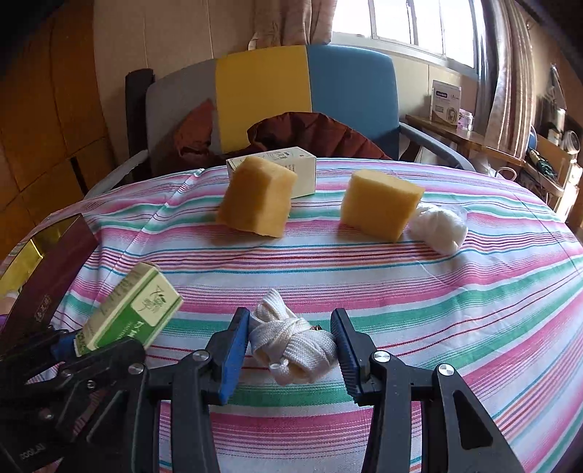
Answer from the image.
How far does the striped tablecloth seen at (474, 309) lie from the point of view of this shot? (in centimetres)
13.0 cm
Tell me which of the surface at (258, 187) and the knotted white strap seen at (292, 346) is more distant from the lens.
The surface at (258, 187)
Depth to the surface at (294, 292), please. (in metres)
0.161 m
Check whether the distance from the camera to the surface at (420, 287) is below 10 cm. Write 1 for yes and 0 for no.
0
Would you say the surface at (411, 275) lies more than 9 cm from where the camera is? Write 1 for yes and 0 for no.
1
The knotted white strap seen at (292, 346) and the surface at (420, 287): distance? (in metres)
0.120 m
